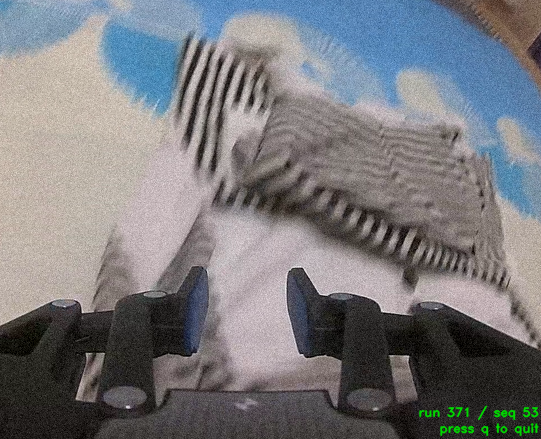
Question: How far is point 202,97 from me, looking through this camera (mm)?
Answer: 411 millimetres

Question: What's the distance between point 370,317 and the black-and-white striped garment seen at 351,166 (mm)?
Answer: 316 millimetres

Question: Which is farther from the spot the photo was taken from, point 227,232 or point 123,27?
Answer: point 123,27

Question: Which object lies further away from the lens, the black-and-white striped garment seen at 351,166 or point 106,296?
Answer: the black-and-white striped garment seen at 351,166

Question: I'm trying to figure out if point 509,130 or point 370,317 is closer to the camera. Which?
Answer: point 370,317

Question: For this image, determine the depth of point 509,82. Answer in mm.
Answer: 982 millimetres

